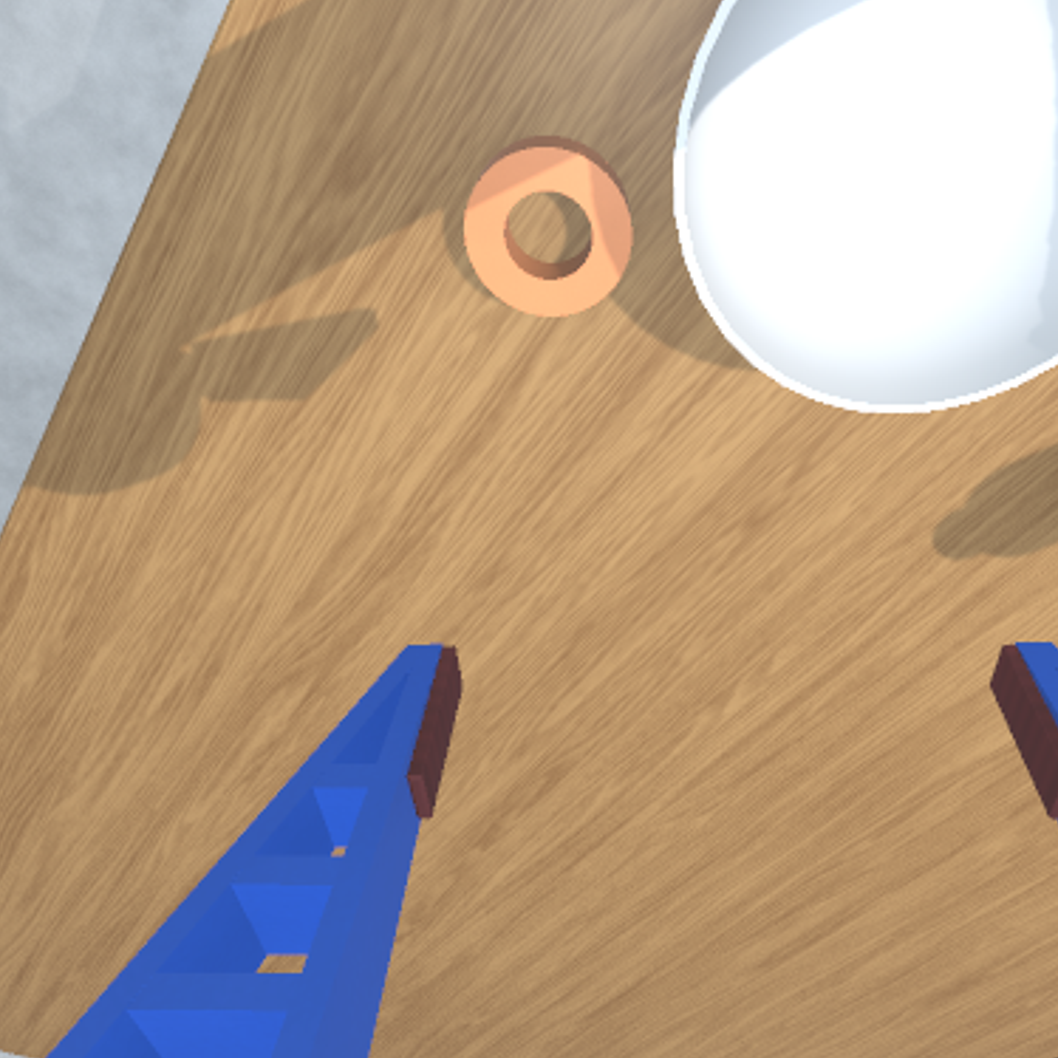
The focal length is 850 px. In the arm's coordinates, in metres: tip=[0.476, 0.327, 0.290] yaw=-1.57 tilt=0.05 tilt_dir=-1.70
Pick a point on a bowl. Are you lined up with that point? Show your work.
Bowl: at (957, 117)
Spot straight below the gripper: (642, 181)
Error right in the image ≈ 0.111 m
Error up in the image ≈ 0.021 m
Image right, in the arm's axes = (cos(yaw), sin(yaw)) = (cos(-1.57), sin(-1.57)) = (0.001, -1.000)
Image up, in the arm's axes = (-sin(yaw), cos(yaw)) = (1.000, 0.001)
Move = error right × image right + error up × image up = 0.111 × (0.001, -1.000) + 0.021 × (1.000, 0.001) = (0.021, -0.111) m
Target = tip + move = (0.476, 0.327) + (0.021, -0.111) = (0.497, 0.216) m
Length of the move = √(0.021² + (-0.111)²) = 0.113 m
Lined up (within 0.02 m)? 0.113 ≥ 0.02, so no
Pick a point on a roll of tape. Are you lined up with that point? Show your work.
Roll of tape: at (536, 275)
Spot straight below the gripper: (642, 181)
Error right in the image ≈ -0.041 m
Error up in the image ≈ -0.028 m
Image right, in the arm's axes = (cos(yaw), sin(yaw)) = (cos(-1.57), sin(-1.57)) = (0.001, -1.000)
Image up, in the arm's axes = (-sin(yaw), cos(yaw)) = (1.000, 0.001)
Move = error right × image right + error up × image up = -0.041 × (0.001, -1.000) + (-0.028) × (1.000, 0.001) = (-0.028, 0.041) m
Target = tip + move = (0.476, 0.327) + (-0.028, 0.041) = (0.448, 0.368) m
Length of the move = √((-0.028)² + 0.041²) = 0.050 m
Lined up (within 0.02 m)? 0.050 ≥ 0.02, so no
